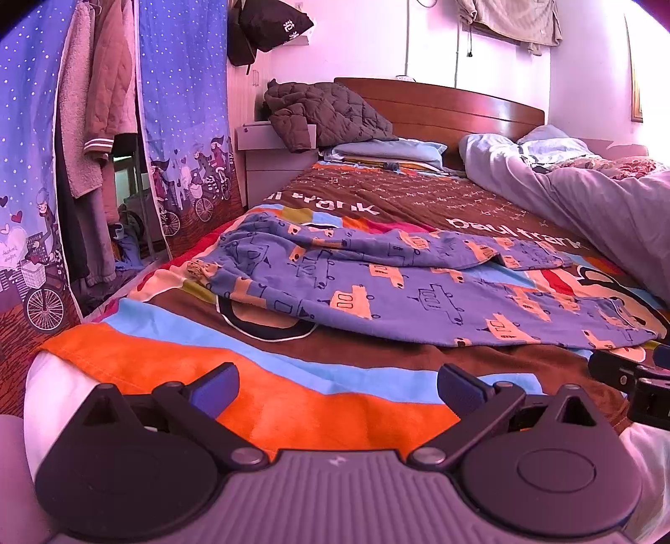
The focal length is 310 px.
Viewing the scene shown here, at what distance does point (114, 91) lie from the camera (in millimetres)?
493

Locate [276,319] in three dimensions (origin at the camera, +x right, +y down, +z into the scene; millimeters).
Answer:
(-59, 27, 289)

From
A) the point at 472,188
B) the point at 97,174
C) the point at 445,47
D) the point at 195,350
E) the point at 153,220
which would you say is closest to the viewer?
the point at 195,350

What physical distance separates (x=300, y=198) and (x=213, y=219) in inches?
22.20

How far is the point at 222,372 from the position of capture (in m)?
0.12

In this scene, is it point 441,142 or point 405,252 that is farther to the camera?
point 441,142

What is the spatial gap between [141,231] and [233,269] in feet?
3.34

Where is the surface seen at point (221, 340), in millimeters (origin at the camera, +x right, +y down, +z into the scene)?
(-81, 35, 202)

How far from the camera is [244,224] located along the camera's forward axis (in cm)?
42.8

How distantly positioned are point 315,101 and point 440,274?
1408 mm

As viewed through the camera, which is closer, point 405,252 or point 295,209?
point 405,252

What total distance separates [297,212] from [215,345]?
482mm

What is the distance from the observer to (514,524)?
0.04m

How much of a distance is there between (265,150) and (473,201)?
1.15 meters

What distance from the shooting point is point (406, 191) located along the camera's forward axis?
0.98m

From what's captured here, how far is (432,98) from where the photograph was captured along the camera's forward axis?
167.3 cm

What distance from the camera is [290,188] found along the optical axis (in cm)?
81.8

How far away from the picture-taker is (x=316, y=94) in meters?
1.47

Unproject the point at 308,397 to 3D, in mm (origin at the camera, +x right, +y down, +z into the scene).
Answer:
(-17, 62, 173)

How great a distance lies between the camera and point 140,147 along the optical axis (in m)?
0.73

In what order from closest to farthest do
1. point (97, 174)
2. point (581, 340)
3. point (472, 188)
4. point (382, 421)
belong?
point (382, 421)
point (581, 340)
point (97, 174)
point (472, 188)

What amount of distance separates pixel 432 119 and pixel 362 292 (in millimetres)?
1847

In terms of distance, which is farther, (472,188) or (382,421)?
(472,188)
